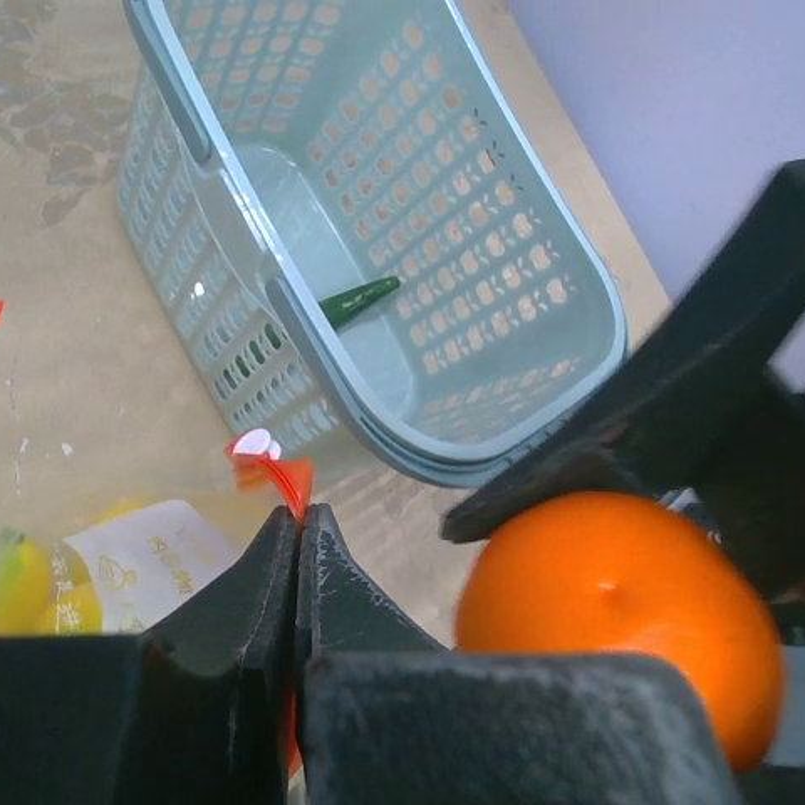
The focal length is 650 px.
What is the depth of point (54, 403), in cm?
36.4
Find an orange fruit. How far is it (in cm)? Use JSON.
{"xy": [592, 571], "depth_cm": 14.0}
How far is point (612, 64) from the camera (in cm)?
69.4
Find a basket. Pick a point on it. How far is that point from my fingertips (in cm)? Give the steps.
Where the fingertips would meet: at (302, 518), depth ≈ 14.8 cm
Basket: at (324, 146), depth ≈ 46.4 cm
Forward = object depth − fingertip depth = 46.4 − 14.8 = 31.6 cm
Right of the fingertips ≈ -0.2 cm
Down from the fingertips ≈ -21.1 cm
Distance = √(forward² + right² + down²) = √(31.6² + (-0.2)² + (-21.1)²) = 38.0 cm
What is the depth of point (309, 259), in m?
0.47
